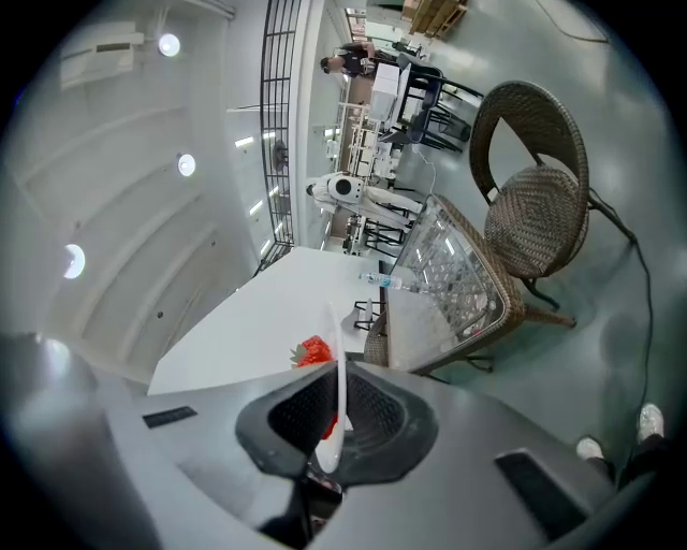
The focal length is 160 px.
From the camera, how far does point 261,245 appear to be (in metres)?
6.943

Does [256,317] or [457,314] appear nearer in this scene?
[457,314]

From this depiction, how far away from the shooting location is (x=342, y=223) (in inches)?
326.56

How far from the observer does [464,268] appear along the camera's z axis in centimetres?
36.5

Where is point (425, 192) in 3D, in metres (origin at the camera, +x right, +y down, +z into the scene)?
(1.086, -1.137, 1.904)

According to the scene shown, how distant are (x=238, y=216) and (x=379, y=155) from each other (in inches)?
195.08

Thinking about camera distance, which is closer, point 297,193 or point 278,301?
point 278,301

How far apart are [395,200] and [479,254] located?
1929mm

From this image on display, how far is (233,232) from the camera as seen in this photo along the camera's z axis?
5.200 meters

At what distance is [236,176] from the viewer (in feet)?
13.900

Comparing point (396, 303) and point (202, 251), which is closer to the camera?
point (396, 303)

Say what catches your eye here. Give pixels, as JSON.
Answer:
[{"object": "plate", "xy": [339, 353]}, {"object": "strawberry", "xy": [312, 351]}]

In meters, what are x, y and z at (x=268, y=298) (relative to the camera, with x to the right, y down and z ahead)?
(-1.237, 0.336, 2.504)

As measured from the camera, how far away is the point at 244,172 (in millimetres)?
4711

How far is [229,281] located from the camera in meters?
5.681

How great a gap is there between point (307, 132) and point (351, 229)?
15.391 feet

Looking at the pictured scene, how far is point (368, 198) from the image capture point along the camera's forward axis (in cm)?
190.7

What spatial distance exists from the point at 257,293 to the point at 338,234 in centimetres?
686.5
